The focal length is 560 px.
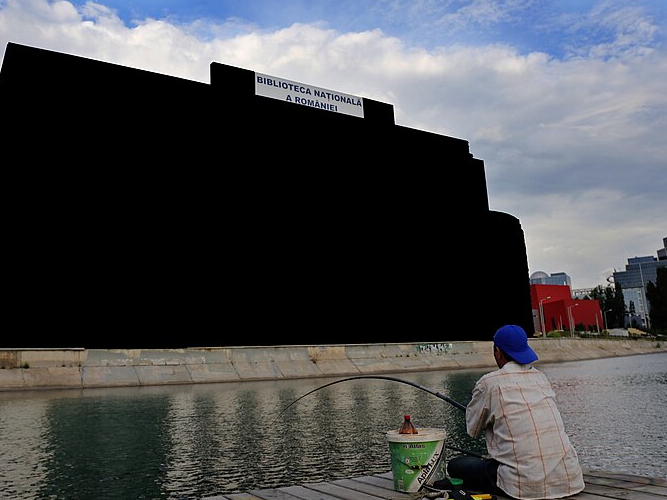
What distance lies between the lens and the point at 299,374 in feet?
116

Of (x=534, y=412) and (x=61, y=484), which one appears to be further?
(x=61, y=484)

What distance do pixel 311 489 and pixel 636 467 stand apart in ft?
16.8

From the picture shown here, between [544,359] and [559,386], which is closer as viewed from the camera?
[559,386]

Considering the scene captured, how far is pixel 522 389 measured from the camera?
16.1 feet

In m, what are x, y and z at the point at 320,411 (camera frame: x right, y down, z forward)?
(-0.37, 4.52, 15.61)

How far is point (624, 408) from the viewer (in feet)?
48.6

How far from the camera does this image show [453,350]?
45.8 metres

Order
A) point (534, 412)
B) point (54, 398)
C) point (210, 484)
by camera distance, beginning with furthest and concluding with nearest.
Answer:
1. point (54, 398)
2. point (210, 484)
3. point (534, 412)

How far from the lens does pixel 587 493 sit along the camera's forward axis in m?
4.98

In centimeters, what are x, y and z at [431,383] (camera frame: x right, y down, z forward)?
(449, 614, 2581)

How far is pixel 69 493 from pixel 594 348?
68728 millimetres

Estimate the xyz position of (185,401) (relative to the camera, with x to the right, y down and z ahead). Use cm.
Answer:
(-517, 529, 1933)

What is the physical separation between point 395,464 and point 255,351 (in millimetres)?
30341

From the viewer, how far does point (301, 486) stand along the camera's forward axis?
594 cm

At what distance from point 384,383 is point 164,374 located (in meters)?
12.0

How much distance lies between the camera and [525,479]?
15.6 ft

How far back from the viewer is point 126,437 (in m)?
11.6

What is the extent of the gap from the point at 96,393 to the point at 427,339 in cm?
3121

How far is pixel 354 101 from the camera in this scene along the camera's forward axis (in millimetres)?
50846

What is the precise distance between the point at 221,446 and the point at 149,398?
38.9 ft

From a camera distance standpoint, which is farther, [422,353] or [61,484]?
[422,353]

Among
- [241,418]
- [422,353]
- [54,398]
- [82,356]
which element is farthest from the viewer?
[422,353]
